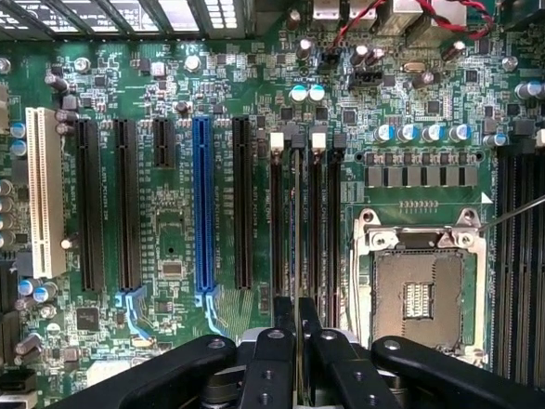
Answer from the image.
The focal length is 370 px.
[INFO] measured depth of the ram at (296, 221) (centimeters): 19
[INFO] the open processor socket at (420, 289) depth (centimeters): 20
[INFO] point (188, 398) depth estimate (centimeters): 9
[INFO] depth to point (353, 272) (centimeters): 20
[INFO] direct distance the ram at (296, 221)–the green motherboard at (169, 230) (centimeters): 7
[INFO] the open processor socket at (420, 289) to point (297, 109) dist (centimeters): 12
